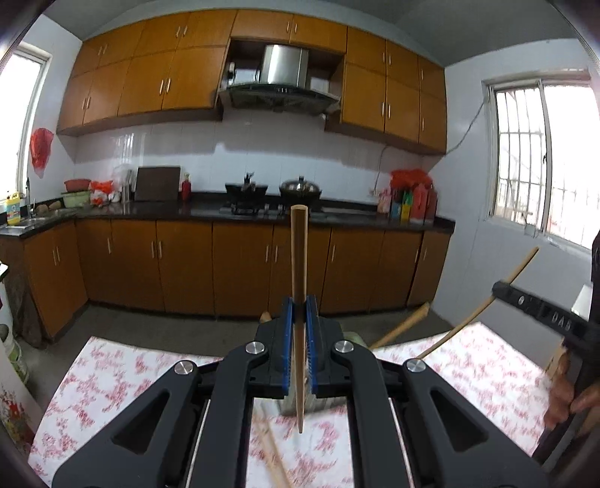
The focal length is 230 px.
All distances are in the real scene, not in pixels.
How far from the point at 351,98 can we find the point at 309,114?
423 mm

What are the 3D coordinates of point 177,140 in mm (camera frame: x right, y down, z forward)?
(-1002, -855, 1583)

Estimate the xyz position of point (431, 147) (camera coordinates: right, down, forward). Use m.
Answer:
(1.166, -0.852, 1.675)

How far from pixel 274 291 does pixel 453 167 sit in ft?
6.05

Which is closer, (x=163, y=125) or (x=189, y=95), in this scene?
(x=189, y=95)

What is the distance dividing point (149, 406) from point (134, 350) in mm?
500

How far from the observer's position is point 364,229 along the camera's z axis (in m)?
1.51

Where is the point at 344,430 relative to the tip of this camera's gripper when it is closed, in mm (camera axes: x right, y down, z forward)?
(76, 277, 159)

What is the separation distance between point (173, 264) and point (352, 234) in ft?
3.88

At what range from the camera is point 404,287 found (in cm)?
173.7

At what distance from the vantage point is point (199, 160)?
1.67 metres

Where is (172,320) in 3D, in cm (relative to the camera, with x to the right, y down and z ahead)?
(-89.5, 53.8, 139.2)

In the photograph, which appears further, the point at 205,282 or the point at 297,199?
the point at 297,199

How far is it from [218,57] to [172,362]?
1755 mm

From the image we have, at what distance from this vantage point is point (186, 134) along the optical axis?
158.8cm

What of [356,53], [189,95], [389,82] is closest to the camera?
[189,95]

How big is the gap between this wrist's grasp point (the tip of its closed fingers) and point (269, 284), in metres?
1.39

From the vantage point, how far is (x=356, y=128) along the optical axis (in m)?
1.59

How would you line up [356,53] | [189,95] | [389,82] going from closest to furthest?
[189,95] → [356,53] → [389,82]

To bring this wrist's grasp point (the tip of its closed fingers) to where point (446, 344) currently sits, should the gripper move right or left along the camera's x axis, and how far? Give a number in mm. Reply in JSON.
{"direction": "right", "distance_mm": 424}

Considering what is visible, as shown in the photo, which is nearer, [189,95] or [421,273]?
[189,95]

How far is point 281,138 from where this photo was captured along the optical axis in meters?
1.76

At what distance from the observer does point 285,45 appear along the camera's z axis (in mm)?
1258

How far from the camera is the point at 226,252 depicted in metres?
1.36

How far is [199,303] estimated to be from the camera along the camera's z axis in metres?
1.42

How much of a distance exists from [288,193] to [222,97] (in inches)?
34.03

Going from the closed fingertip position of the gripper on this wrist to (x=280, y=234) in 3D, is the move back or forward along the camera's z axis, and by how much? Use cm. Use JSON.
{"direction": "forward", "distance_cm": 127.3}
